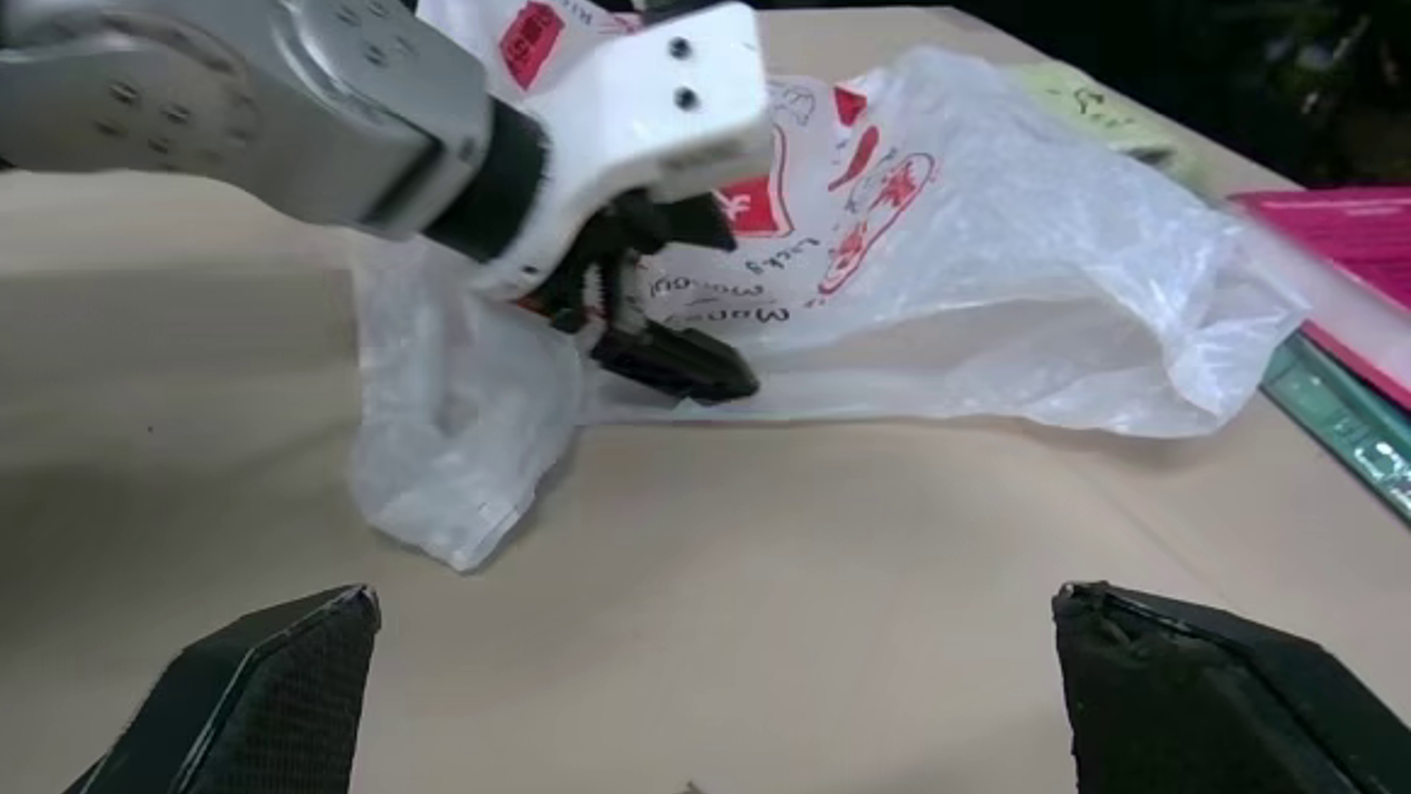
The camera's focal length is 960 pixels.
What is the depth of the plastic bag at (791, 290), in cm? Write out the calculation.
Physical span ~ 29.7 cm
Endpoints: (366, 368), (1214, 213)
Span in pixels = sqrt((1214 - 366)**2 + (368 - 213)**2) = 862 px
Distance from the camera = focal length * physical span / span in pixels = 960 * 29.7 / 862 = 33.1 cm
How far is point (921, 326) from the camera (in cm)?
35.6
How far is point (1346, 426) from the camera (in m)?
0.366
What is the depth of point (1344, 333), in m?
0.366
